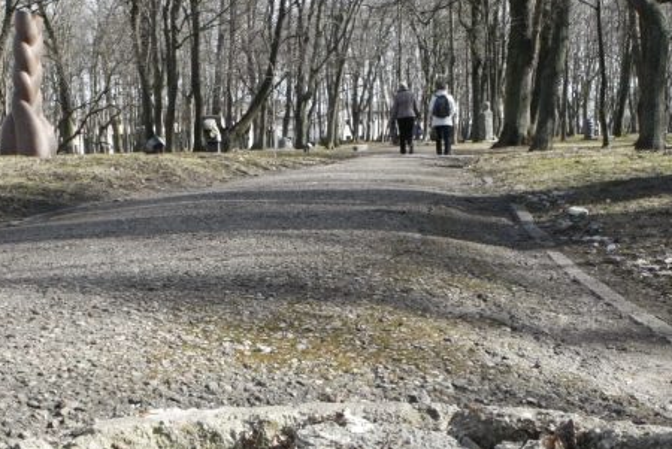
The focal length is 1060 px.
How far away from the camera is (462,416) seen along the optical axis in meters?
3.78

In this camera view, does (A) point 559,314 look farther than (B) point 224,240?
No

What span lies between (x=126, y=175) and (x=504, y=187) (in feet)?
17.7

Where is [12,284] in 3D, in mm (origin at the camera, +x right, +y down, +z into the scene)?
(-1945, 358, 6270)

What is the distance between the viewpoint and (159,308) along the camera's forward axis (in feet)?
18.4

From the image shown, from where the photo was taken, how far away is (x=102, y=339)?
4.89 meters

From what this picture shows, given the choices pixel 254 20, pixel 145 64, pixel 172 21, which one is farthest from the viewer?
pixel 254 20

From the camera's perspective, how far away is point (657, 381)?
4.84 m

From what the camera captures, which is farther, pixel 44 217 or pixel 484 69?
pixel 484 69

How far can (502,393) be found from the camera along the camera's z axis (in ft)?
14.4

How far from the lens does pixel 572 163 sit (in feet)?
54.9

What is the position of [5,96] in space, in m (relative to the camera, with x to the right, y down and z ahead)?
(-9.94, -3.86, 31.51)

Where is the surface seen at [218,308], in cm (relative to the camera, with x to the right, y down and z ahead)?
(-63, 45, 562)

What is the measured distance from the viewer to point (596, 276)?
25.1 ft

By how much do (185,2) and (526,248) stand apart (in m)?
33.4

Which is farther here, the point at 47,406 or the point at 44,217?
the point at 44,217

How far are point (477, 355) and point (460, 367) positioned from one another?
0.82ft

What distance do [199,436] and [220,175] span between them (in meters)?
14.7

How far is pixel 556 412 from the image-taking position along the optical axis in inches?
151

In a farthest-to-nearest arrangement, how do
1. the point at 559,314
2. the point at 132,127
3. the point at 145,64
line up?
1. the point at 132,127
2. the point at 145,64
3. the point at 559,314

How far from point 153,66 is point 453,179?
24220 millimetres

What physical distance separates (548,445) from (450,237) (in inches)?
211

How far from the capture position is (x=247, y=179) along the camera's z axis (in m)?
16.8
